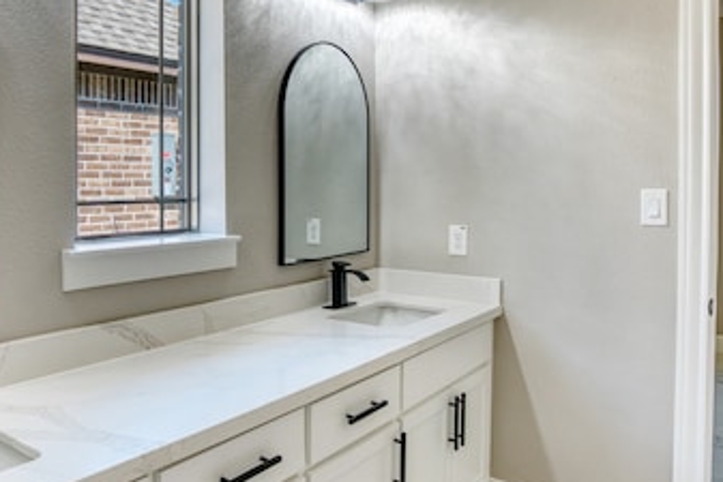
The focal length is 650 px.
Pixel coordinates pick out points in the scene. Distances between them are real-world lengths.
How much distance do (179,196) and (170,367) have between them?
0.63 metres

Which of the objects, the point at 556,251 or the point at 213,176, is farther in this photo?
the point at 556,251

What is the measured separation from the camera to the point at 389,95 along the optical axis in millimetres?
2820

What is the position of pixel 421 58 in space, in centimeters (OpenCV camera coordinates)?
(24, -77, 274)

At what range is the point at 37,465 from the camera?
105 centimetres

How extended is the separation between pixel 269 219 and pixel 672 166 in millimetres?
1354

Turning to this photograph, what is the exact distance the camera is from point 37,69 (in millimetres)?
1458

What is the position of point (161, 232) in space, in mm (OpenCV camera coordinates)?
(-641, -27, 1989)

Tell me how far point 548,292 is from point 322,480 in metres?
1.28

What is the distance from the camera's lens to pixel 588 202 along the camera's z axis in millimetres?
2488

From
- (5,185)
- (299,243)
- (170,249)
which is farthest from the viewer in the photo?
(299,243)

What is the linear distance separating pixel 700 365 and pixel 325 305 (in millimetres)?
1249

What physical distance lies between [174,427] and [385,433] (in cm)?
81

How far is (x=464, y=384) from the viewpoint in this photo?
2.43 meters

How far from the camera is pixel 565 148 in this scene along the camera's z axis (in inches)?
98.7

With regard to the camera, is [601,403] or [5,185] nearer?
[5,185]

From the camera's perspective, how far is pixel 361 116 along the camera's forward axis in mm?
2741

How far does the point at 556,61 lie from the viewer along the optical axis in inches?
98.2

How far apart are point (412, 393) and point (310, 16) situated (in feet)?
4.60

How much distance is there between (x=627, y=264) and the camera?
8.02 ft

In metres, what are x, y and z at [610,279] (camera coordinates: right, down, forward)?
(0.85, 0.13, 2.48)

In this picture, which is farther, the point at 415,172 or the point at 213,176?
the point at 415,172

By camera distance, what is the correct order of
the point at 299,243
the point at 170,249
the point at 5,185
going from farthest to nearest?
1. the point at 299,243
2. the point at 170,249
3. the point at 5,185
